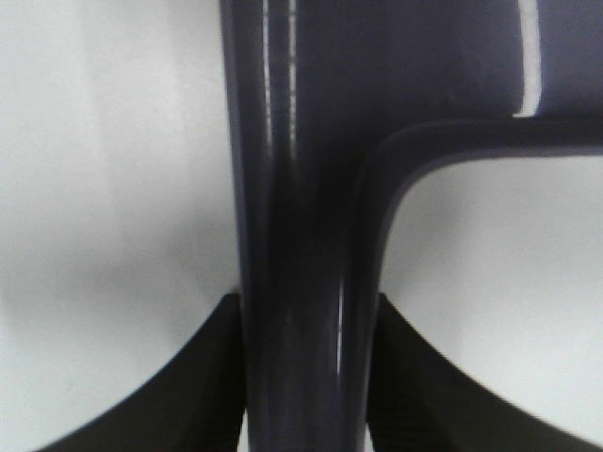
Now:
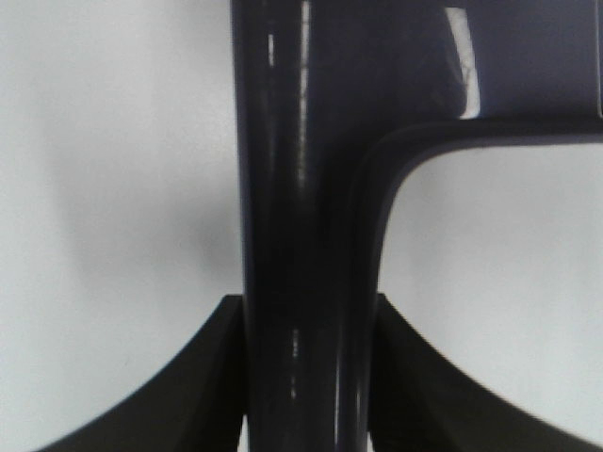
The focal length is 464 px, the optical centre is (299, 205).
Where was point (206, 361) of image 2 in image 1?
on the gripper
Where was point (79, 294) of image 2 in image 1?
[18, 306]
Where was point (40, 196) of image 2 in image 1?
out of view
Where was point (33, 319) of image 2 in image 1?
out of view
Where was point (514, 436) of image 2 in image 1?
on the gripper
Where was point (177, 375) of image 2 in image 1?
on the gripper
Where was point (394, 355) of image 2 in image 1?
on the gripper
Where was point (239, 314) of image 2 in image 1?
on the gripper
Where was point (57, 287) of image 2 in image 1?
out of view
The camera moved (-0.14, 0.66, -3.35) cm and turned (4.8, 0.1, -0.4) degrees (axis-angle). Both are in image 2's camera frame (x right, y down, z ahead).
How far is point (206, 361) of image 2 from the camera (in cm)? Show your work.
In image 1: it moves with the camera, so can't triangulate
Estimated depth ~ 8.6 cm
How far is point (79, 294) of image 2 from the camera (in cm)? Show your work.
In image 1: (18, 306)
Lens distortion: small
Without the rotation = (18, 306) rotated by (-4.8, -0.1, 0.4) degrees = (10, 346)
Parallax in x = 10 - 79 = -69 px
Pixels from centre = 10 - 299 = -289 px
Depth = (focal length * move right - pixels from centre * move ahead) / parallax = (464 * (-0.14) - (-289) * (-3.35)) / (-69) = (-64.96 - 968.15) / (-69) = -1033.11 / (-69) = 15.0 cm
